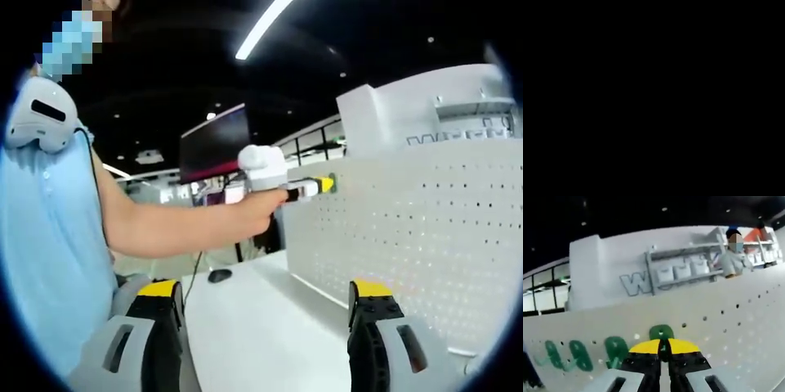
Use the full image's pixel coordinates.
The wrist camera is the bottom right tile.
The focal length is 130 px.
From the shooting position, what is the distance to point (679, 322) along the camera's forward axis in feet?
0.43

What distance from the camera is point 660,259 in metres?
2.60

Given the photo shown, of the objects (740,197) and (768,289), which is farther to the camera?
(740,197)

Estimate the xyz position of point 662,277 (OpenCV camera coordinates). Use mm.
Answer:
(136, -263, 1985)

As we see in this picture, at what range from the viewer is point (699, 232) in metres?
2.69

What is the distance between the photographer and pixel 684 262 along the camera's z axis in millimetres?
2661

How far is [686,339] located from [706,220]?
313.6 centimetres

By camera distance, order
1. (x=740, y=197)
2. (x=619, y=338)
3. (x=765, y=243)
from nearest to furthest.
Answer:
(x=619, y=338), (x=740, y=197), (x=765, y=243)

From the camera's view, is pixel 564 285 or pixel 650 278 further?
pixel 564 285

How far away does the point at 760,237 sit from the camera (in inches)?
109.91

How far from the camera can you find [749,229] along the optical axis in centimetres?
276.3

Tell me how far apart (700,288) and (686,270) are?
200.9cm

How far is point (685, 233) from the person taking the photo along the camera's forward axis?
2.66m

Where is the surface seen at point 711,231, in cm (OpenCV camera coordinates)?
(130.9, -139.3, 238.7)

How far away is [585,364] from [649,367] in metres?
0.11

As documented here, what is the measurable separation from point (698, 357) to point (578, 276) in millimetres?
2643

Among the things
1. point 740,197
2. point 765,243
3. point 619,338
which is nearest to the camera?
point 619,338

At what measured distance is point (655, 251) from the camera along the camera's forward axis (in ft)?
6.66

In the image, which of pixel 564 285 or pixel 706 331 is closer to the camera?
pixel 706 331

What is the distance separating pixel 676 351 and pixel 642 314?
0.06m

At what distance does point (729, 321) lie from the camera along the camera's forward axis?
137 millimetres

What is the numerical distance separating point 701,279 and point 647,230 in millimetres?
1619

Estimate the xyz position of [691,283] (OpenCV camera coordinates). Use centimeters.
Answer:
(75.5, -19.9, 249.2)
